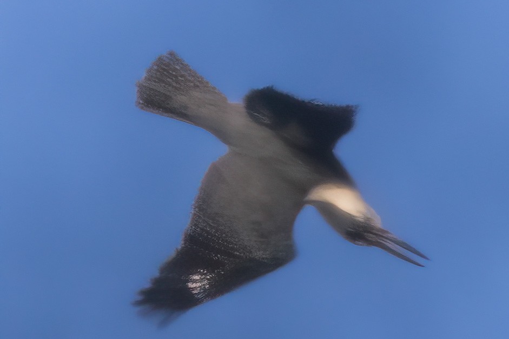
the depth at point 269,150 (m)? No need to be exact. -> Point 269,150 sits about 0.37 meters away.
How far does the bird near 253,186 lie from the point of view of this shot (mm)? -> Depth: 380 millimeters.
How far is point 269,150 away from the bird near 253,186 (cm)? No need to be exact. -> 4 centimeters or so.
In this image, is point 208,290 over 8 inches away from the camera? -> Yep.
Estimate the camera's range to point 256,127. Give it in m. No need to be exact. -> It's roughly 0.37 meters from the lens.
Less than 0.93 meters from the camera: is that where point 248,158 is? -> Yep.
